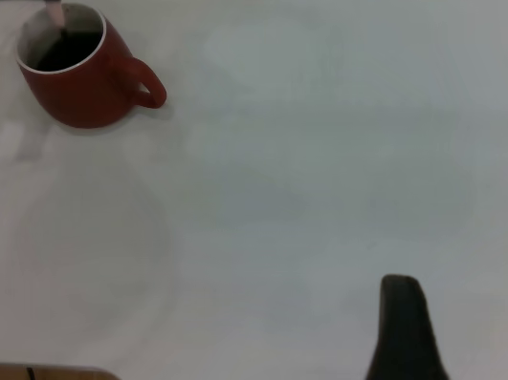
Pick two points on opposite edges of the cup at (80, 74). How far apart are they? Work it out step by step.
True span ≈ 9.7 cm
Edges: (43, 107), (121, 39)
Apparent span = √((121 - 43)² + (107 - 39)²) = 103 px
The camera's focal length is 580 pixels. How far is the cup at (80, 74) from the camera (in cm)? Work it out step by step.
Depth = focal length × true span / apparent span = 580 × 9.7 / 103 = 54.6 cm
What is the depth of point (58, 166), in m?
0.55
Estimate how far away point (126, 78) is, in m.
0.54
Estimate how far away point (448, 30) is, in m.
0.62
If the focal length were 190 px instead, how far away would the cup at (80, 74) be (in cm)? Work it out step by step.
Depth = focal length × true span / apparent span = 190 × 9.7 / 103 = 17.9 cm
